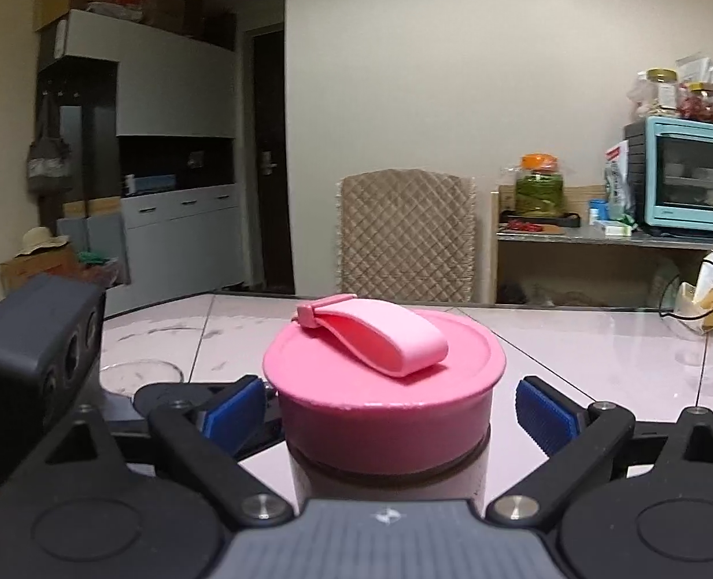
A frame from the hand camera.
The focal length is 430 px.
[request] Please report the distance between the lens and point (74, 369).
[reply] ~0.4 ft
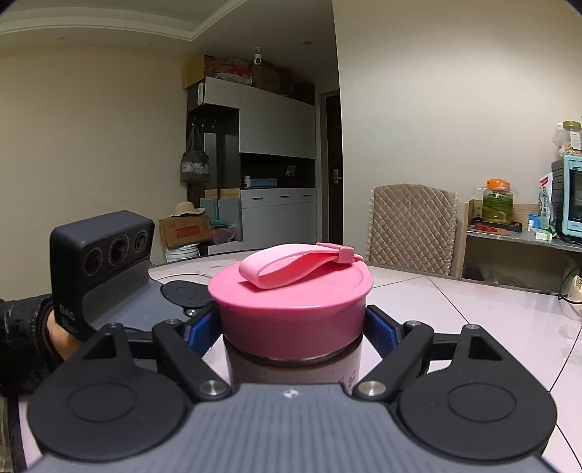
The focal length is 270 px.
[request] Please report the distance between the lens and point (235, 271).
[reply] ~0.5 ft
